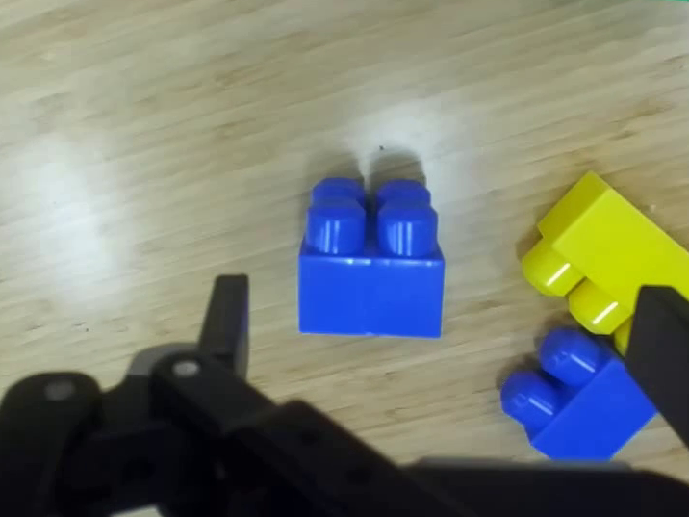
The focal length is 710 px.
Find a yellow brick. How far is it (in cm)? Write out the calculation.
Pixel: (601, 253)
Opposite edges: (592, 331), (670, 238)
Size in the image = sqrt((670 - 592)**2 + (331 - 238)**2) = 121 px
Physical size ~ 5.7 cm
Distance from the camera = focal length * physical size / size in the image = 710 * 5.7 / 121 = 33.4 cm
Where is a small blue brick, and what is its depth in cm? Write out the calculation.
Pixel: (370, 268)
Opposite edges: (299, 254), (443, 260)
Size in the image = sqrt((443 - 299)**2 + (260 - 254)**2) = 144 px
Physical size ~ 6.1 cm
Distance from the camera = focal length * physical size / size in the image = 710 * 6.1 / 144 = 30.1 cm
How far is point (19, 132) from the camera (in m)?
0.361
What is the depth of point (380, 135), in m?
0.347
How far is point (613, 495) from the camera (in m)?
0.091
